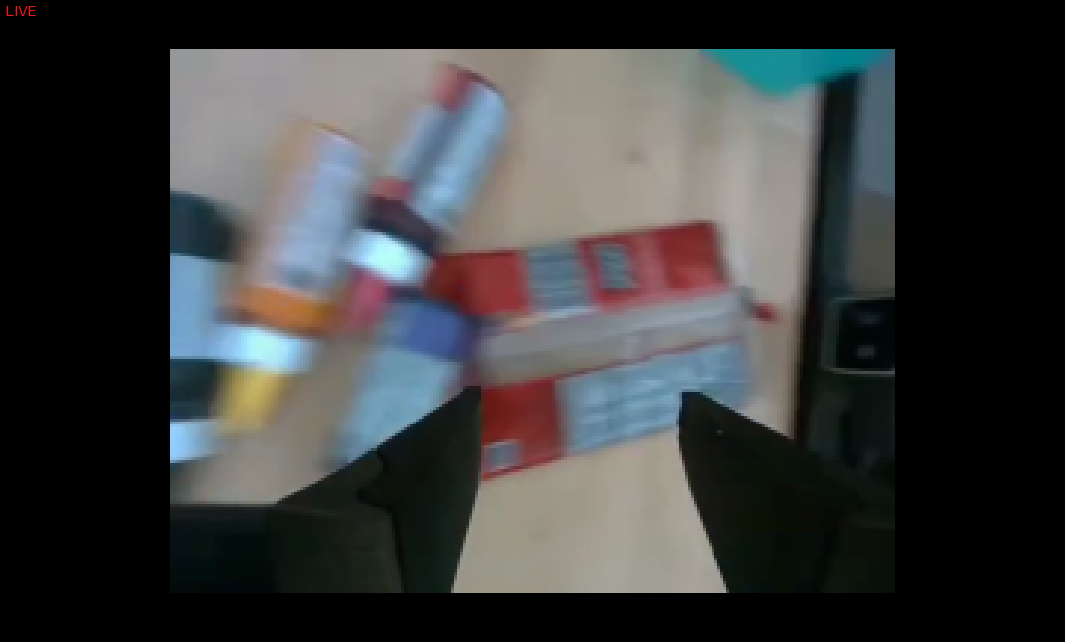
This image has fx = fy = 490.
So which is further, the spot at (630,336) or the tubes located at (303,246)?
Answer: The spot at (630,336)
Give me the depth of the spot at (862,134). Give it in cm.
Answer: 32.6 cm
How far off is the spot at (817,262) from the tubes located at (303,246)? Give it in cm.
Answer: 29.0 cm
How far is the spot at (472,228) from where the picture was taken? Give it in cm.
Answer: 23.9 cm
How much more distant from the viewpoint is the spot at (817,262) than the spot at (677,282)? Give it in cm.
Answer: 4.7 cm
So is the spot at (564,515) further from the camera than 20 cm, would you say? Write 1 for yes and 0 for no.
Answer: 1
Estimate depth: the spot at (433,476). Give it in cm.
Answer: 7.0 cm
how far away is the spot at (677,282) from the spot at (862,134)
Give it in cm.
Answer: 19.3 cm
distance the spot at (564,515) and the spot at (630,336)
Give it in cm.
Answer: 9.4 cm
